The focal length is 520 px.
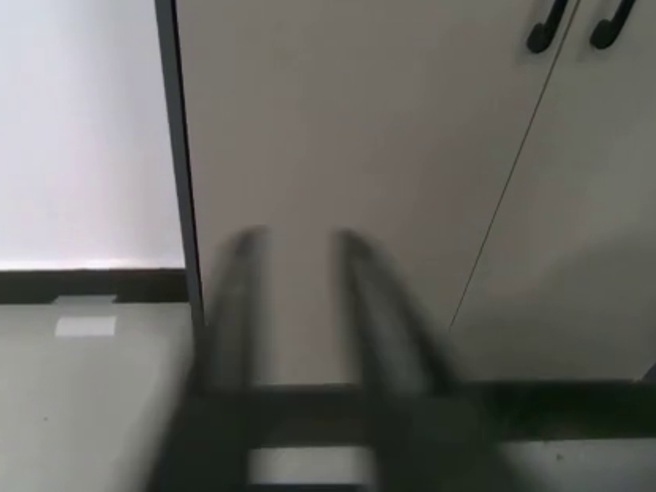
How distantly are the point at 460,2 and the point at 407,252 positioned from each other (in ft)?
0.589

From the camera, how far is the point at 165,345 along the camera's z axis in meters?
0.538

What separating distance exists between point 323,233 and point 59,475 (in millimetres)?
322

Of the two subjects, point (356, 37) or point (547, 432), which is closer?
point (356, 37)

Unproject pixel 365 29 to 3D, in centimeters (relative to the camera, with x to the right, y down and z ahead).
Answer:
(1.9, -11.6, 28.6)

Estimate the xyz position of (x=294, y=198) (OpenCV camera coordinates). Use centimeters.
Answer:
(-2.4, -3.2, 35.6)

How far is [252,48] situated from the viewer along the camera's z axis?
0.928ft

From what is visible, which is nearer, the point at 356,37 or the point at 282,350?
the point at 356,37

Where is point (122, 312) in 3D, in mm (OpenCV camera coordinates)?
(-235, 76, 566)

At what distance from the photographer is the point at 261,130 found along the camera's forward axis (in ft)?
1.040

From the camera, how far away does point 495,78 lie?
1.042 feet

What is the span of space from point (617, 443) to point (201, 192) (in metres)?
0.451

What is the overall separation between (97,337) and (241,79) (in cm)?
37.1

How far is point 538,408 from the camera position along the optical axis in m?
0.529

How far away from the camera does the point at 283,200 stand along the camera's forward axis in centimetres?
35.5

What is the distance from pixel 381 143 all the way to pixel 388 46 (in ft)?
0.201

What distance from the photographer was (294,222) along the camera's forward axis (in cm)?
37.0

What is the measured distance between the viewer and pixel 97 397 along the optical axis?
486 mm

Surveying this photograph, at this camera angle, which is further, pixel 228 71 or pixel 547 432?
pixel 547 432

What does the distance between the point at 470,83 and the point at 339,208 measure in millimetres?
113

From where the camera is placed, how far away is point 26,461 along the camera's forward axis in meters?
0.432
